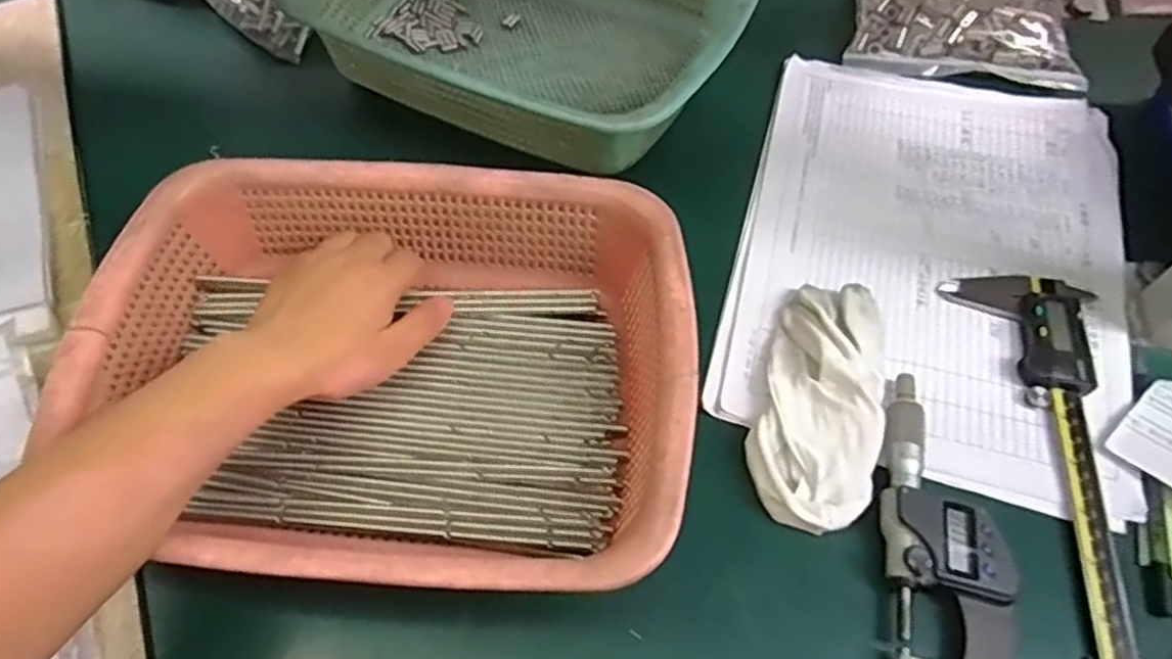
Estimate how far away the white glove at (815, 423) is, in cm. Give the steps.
Endpoints: (849, 283), (804, 532)
Real span: about 13.6 cm
Span in the image = sqrt((849 - 804)^2 + (532 - 283)^2) = 253 px
Focal length: about 750 px
Depth = focal length * real span / span in the image = 750 * 13.6 / 253 = 40.3 cm
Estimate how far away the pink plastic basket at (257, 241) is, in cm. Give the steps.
Endpoints: (51, 362), (696, 408)
Real span: about 33.6 cm
Span in the image = sqrt((696 - 51)^2 + (408 - 362)^2) = 647 px
Depth = focal length * real span / span in the image = 750 * 33.6 / 647 = 38.9 cm
